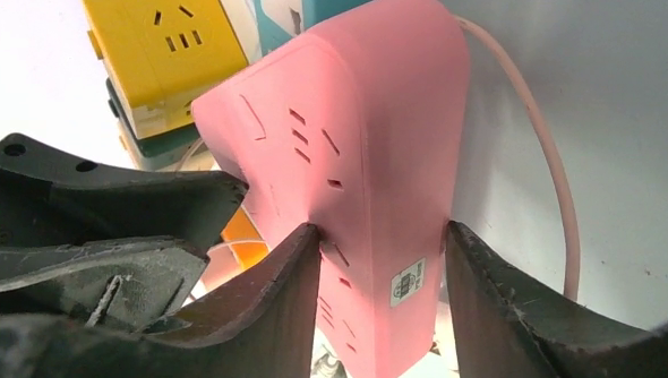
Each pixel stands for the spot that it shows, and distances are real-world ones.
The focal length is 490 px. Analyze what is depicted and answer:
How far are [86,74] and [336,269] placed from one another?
78.3 cm

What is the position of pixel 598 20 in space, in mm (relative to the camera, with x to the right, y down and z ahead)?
(63, -40, 109)

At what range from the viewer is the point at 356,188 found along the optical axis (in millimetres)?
113

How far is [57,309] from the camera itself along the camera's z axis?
19.7 centimetres

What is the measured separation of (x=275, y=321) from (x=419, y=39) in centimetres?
6.2

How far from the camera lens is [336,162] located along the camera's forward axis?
11.5 centimetres

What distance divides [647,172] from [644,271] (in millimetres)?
30

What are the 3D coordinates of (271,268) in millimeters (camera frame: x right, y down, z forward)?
(-13, 17, 104)

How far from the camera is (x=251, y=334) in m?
0.07

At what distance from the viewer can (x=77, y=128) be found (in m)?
0.81

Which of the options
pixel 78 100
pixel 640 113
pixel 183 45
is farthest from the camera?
pixel 78 100

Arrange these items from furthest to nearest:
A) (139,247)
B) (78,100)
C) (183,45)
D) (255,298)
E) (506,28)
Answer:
(78,100)
(183,45)
(139,247)
(506,28)
(255,298)

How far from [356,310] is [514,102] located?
3.16 inches

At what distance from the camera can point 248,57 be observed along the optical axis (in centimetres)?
24.4

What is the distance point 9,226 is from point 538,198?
20.8 cm

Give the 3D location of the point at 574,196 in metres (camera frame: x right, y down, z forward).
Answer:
(0.071, 0.002, 0.137)

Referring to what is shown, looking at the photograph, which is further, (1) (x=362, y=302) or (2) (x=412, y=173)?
(1) (x=362, y=302)

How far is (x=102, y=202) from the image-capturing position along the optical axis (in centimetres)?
20.9

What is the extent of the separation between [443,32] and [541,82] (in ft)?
0.15

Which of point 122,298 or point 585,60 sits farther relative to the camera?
point 122,298

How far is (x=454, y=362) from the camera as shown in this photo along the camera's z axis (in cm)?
24.7

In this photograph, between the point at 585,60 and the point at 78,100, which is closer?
the point at 585,60

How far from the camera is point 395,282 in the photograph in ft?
0.45
